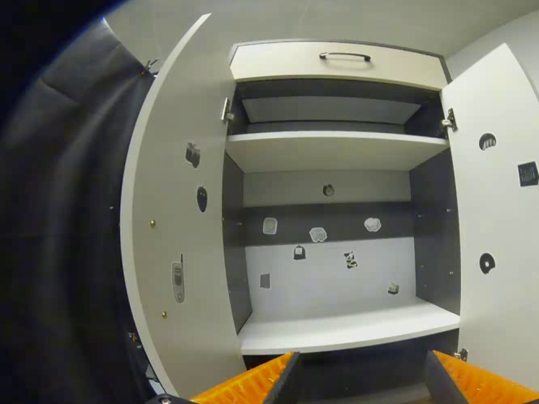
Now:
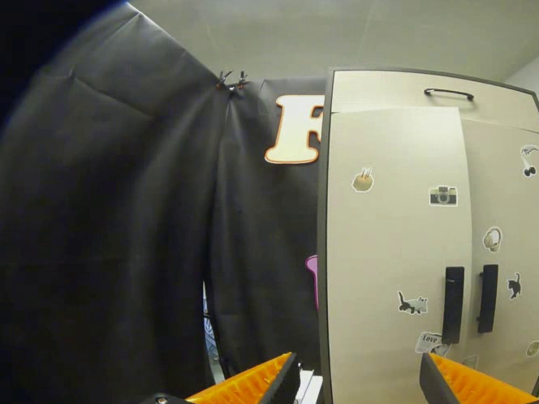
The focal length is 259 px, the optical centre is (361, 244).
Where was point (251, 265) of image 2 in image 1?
hidden
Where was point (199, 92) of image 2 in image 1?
[124, 79]
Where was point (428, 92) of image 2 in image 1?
[323, 55]
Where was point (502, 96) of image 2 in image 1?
[404, 59]
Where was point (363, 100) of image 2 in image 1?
[261, 68]
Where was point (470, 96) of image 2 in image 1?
[367, 58]
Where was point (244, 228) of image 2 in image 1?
hidden
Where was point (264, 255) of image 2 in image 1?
hidden
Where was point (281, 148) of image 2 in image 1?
hidden
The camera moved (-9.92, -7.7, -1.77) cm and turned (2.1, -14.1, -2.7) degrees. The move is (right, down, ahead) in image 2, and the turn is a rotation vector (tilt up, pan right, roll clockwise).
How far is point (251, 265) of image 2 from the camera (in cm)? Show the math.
Match in image 1: hidden, so can't triangulate
Estimated depth ≈ 78.2 cm
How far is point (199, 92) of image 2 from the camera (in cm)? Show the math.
Match in image 1: (124, 79)
Lens distortion: too large to triangulate
Estimated depth ≈ 59.3 cm
